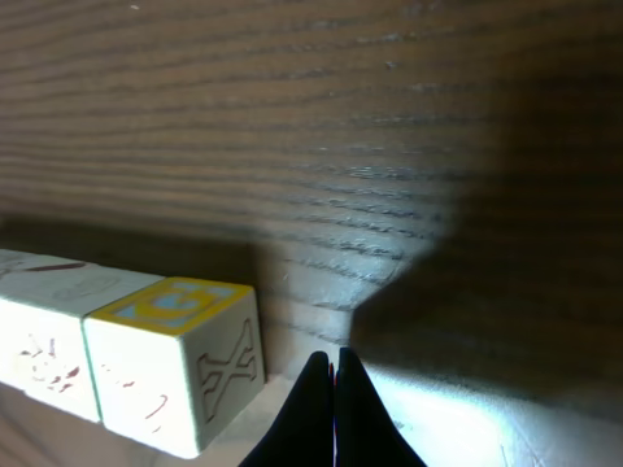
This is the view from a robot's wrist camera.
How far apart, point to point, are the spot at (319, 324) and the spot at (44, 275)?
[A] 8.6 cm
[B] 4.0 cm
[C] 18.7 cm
A
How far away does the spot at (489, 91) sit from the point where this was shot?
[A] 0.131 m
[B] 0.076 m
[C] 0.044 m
B
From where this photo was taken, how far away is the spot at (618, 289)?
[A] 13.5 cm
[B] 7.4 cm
B
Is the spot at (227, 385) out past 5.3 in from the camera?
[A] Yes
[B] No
B
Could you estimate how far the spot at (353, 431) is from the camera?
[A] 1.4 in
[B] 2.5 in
B
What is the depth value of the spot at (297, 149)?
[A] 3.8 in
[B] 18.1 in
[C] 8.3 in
A
